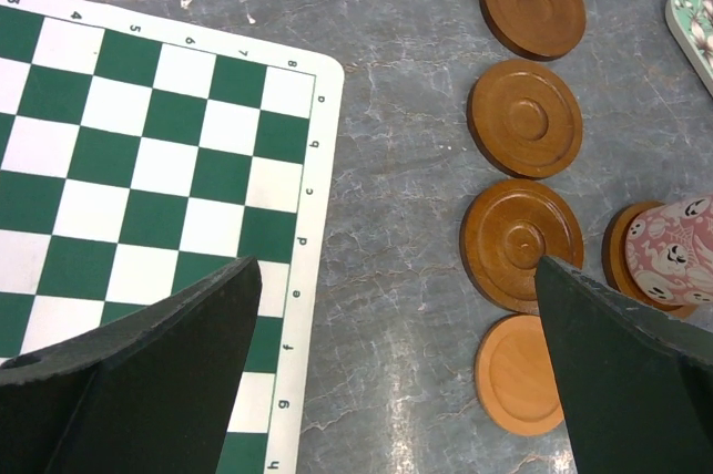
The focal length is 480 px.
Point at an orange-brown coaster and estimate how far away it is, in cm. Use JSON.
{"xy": [515, 380], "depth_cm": 36.6}
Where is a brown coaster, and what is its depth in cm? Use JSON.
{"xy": [525, 114], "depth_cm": 42.2}
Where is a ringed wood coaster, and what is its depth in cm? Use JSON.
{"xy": [521, 224], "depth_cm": 39.5}
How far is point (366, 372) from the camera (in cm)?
34.0
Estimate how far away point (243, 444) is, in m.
0.305
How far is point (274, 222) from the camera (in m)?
0.341
